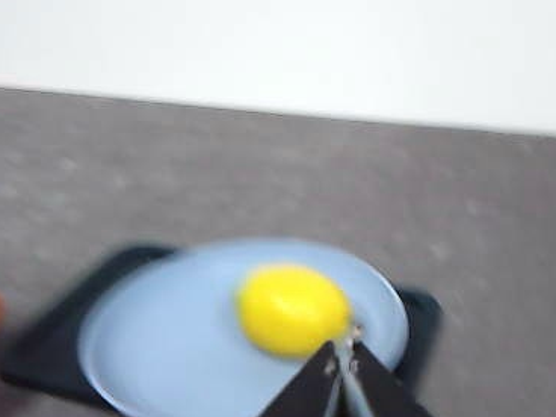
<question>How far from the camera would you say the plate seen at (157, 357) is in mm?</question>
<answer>447 mm</answer>
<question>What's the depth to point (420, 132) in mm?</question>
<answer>779 mm</answer>
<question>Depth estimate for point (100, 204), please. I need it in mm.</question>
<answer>663 mm</answer>
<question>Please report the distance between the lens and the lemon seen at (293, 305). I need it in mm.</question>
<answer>408 mm</answer>
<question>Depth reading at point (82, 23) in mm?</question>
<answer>907 mm</answer>
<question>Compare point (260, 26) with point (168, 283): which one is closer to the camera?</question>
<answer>Point (168, 283)</answer>
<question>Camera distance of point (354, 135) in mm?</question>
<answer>780 mm</answer>
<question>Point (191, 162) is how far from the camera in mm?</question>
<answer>740 mm</answer>
